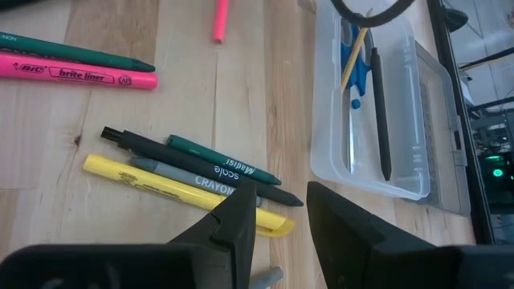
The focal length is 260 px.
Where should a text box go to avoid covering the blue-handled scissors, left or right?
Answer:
left
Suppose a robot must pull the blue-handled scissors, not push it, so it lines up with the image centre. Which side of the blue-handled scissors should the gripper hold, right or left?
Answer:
left
